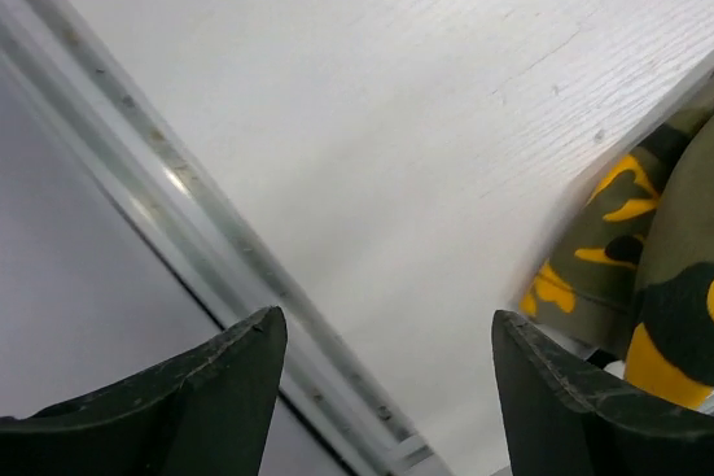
what's the side-to-side gap from the fingers to the cloth seen at (683,248)
Measure in centimeters. Reply in plain English.

For the cloth seen at (683,248): 11.0 cm to the right.

